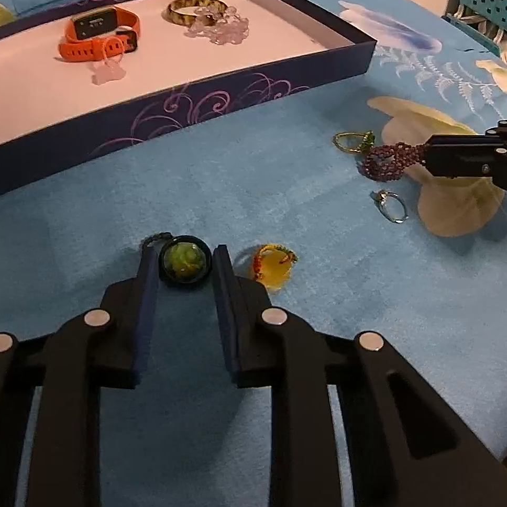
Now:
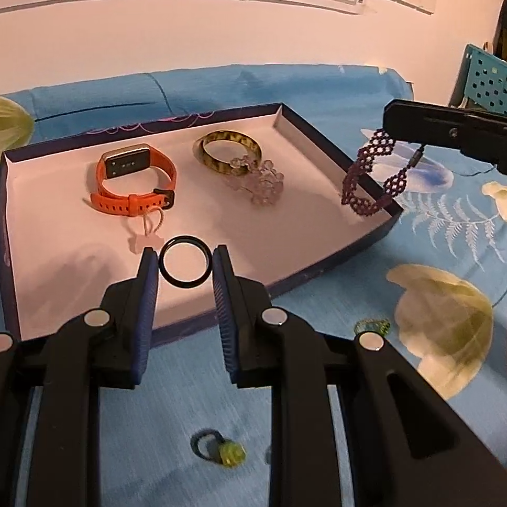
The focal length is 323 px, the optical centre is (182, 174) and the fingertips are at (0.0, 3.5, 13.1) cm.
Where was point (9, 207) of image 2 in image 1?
out of view
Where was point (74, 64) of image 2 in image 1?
out of view
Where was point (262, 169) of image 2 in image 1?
[227, 17]
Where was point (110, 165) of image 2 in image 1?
[78, 26]
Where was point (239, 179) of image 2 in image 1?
[204, 27]
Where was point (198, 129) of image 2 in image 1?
out of view
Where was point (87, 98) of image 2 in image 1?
out of view
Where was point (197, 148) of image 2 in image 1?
[165, 11]
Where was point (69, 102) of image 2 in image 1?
out of view
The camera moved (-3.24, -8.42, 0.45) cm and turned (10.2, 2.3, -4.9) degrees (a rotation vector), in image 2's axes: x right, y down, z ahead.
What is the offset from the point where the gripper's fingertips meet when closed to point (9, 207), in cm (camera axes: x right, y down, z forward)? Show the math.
In image 1: out of view, so can't triangulate
Depth by eye: about 22.6 cm
Right of the camera: about -13.6 cm
Down from the camera: about 2.6 cm
From the fingertips = (right, down, depth) - fingertips = (-13.6, 2.6, 22.6) - (0.0, 3.5, 13.1) = (-13.6, -0.9, 9.5) cm
Between the fingers? no
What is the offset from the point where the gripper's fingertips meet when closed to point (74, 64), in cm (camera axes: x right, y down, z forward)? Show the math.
In image 1: out of view, so can't triangulate
Depth by eye: about 31.9 cm
Right of the camera: about -11.6 cm
Down from the camera: about -11.8 cm
From the fingertips = (right, down, depth) - fingertips = (-11.6, -11.8, 31.9) - (0.0, 3.5, 13.1) = (-11.6, -15.3, 18.8) cm
Between the fingers? no
